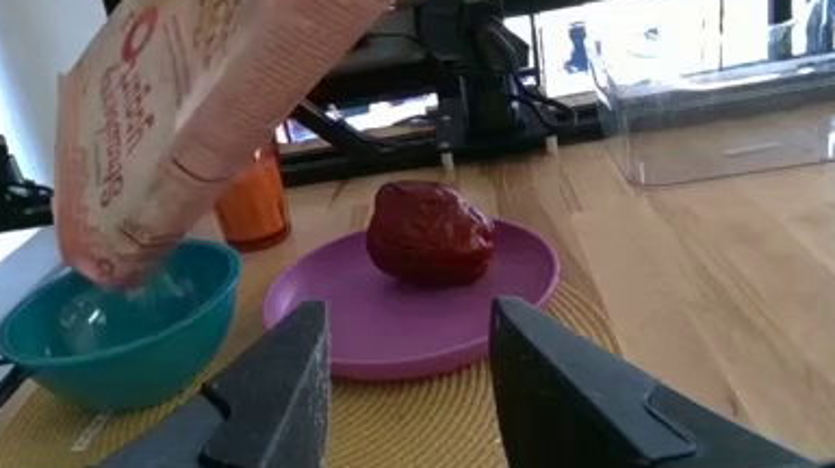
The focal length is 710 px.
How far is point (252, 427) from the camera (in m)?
0.067
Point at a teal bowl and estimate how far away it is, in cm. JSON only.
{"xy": [68, 334], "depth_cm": 47.1}
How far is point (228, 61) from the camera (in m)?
0.331
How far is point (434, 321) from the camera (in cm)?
45.0
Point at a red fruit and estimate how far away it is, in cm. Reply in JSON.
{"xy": [430, 237], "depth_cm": 46.0}
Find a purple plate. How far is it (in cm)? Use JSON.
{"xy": [410, 332], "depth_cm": 44.6}
